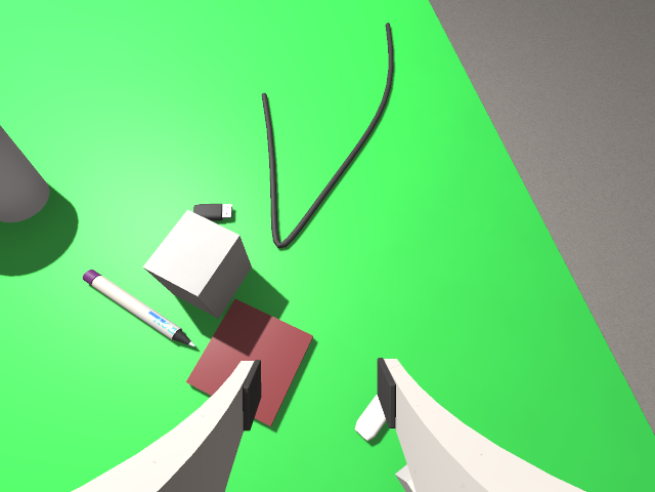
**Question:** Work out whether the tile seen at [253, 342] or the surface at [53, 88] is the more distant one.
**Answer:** The surface at [53, 88] is the farther one.

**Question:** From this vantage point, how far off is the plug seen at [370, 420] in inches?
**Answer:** Approximately 11.1 in.

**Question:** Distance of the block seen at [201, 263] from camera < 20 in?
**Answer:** Yes

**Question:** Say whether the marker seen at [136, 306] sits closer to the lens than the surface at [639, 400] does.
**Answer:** Yes

